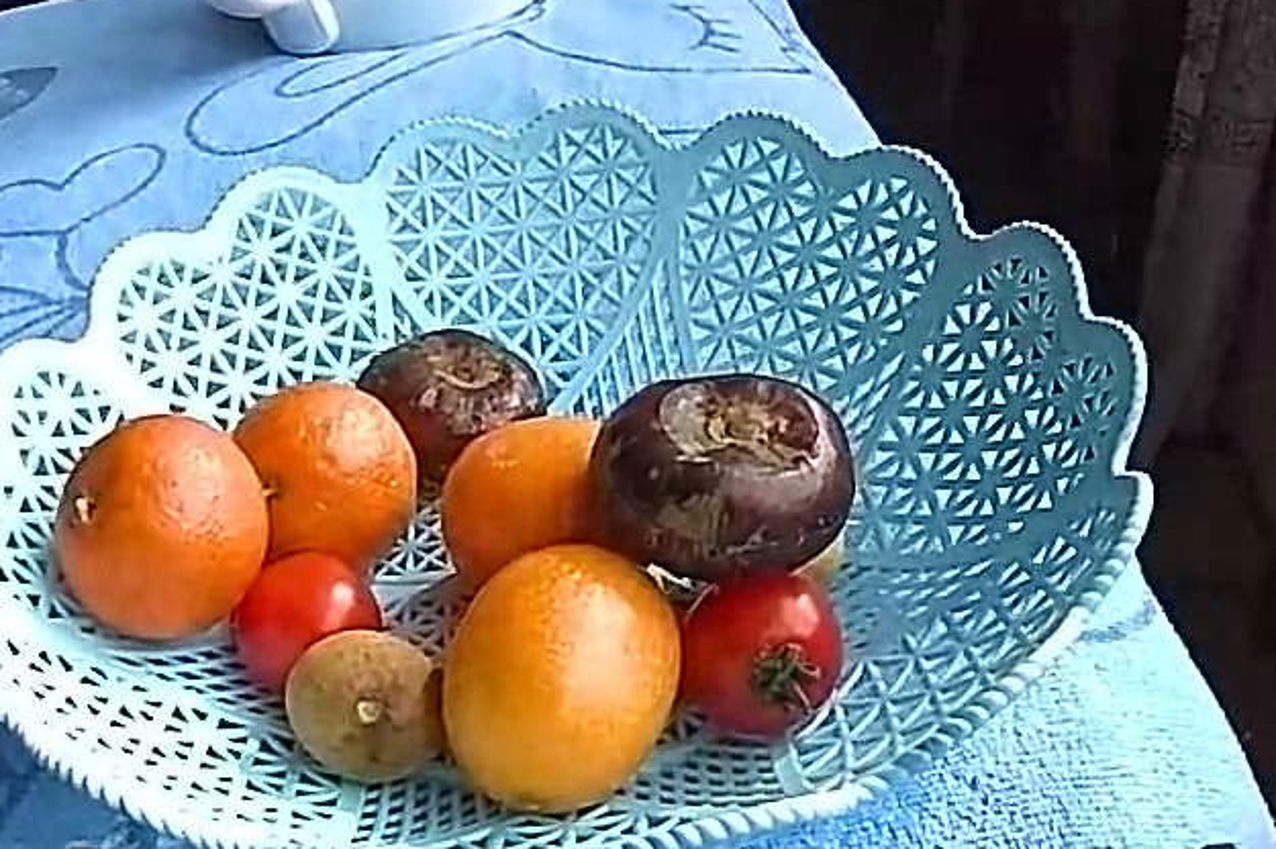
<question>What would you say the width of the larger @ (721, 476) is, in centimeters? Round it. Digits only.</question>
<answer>4</answer>
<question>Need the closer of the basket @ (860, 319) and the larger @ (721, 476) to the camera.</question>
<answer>larger</answer>
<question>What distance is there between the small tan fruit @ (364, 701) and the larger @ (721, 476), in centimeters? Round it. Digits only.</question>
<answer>7</answer>
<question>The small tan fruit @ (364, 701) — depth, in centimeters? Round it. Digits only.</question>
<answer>20</answer>
